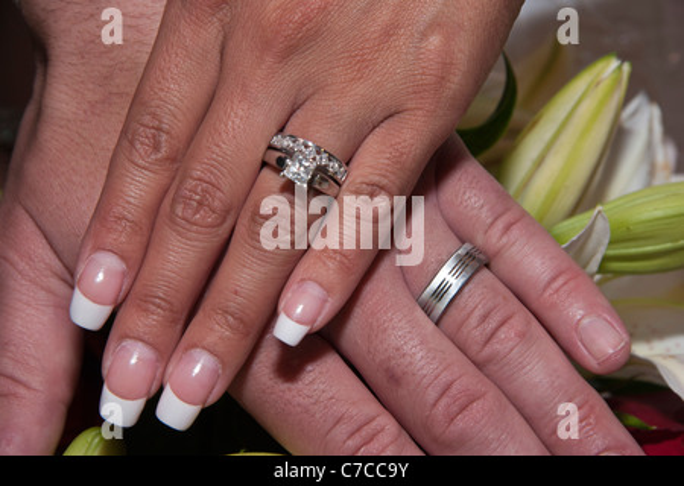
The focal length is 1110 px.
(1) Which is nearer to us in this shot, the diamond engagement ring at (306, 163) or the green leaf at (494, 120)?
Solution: diamond engagement ring
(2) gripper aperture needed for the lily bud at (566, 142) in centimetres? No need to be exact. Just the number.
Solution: 2
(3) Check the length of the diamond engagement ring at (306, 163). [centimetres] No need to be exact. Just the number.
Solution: 2
